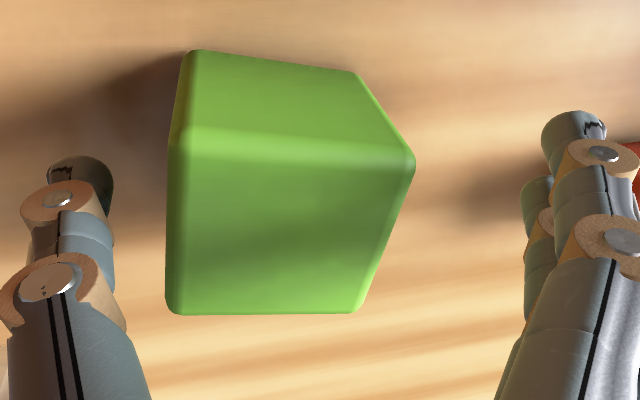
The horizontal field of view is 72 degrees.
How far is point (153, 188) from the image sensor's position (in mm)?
154

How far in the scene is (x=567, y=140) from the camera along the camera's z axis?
0.098 meters

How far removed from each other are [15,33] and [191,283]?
0.083 meters

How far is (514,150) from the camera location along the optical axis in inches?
6.87

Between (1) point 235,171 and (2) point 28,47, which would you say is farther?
(2) point 28,47

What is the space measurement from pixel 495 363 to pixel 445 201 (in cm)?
14.9

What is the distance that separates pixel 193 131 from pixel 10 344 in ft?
0.156

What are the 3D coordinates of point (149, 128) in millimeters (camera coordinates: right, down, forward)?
(-55, -23, 140)

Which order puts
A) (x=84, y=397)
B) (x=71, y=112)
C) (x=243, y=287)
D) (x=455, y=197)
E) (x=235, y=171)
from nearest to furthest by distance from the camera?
(x=84, y=397), (x=235, y=171), (x=243, y=287), (x=71, y=112), (x=455, y=197)

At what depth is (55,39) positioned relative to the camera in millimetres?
120

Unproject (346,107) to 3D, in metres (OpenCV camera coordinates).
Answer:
(0.007, -0.024, 0.112)

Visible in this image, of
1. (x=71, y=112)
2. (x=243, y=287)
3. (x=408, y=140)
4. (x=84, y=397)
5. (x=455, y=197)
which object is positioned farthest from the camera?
(x=455, y=197)

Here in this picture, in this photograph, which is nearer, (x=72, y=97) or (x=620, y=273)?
(x=620, y=273)

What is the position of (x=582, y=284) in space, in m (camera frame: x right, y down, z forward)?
(0.038, 0.012, 0.063)

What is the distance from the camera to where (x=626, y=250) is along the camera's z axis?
0.067 metres

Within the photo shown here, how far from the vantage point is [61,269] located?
0.079 meters

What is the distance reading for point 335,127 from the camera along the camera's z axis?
0.101 metres

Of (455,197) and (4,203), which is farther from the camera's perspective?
(455,197)

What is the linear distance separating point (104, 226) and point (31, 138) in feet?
0.196

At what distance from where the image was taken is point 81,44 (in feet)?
0.401

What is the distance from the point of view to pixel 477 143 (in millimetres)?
169

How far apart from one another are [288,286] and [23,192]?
9.9cm

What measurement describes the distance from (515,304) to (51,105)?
233 mm
